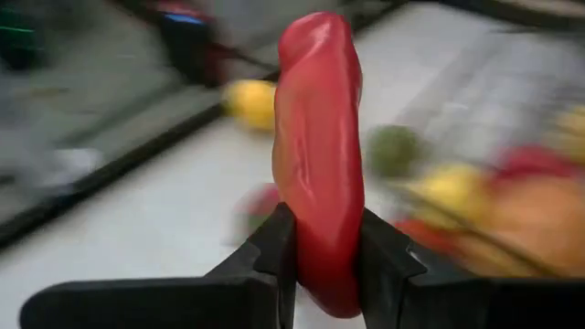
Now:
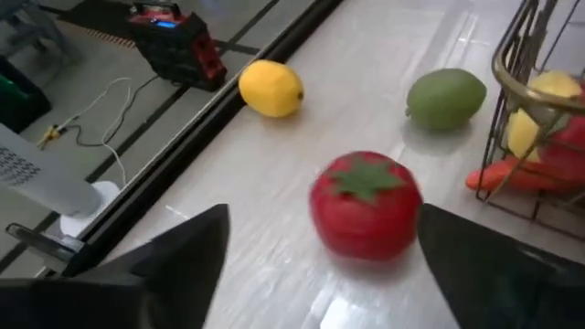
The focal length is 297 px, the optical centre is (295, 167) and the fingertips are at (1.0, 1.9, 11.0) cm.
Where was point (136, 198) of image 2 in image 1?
[112, 172]
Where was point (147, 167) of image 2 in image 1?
[126, 146]
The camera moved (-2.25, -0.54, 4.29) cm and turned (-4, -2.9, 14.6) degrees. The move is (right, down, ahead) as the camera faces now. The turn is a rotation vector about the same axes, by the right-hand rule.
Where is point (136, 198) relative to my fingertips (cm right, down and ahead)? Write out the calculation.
In image 1: (112, 172)
Lens distortion: small
With the camera's turn undone = (112, 172) rotated by (4, 2.9, -14.6) degrees = (137, 194)
Parallax in y = 194 - 198 = -4 px, too small to triangulate
Estimated depth ≈ 25.5 cm
Right of the camera = (x - centre x) × depth / focal length = (136 - 295) × 25.5 / 297 = -13.7 cm
Down from the camera = (y - centre y) × depth / focal length = (198 - 167) × 25.5 / 297 = 2.7 cm
From the fingertips = (right, down, depth) - fingertips = (-13.7, 2.7, 25.5) - (1.0, 1.9, 11.0) = (-14.7, 0.8, 14.5) cm
Between the fingers? no
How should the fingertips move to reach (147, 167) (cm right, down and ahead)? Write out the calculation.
In image 1: (126, 146)
Lens distortion: small
With the camera's turn undone = (126, 146) rotated by (4, 2.9, -14.6) degrees = (142, 167)
Parallax in x = 142 - 147 = -5 px, too small to triangulate
Estimated depth ≈ 27.4 cm
Right of the camera = (x - centre x) × depth / focal length = (147 - 295) × 27.4 / 297 = -13.7 cm
Down from the camera = (y - centre y) × depth / focal length = (167 - 167) × 27.4 / 297 = 0.0 cm
From the fingertips = (right, down, depth) - fingertips = (-13.7, 0.0, 27.4) - (1.0, 1.9, 11.0) = (-14.7, -1.9, 16.4) cm
Between the fingers? no
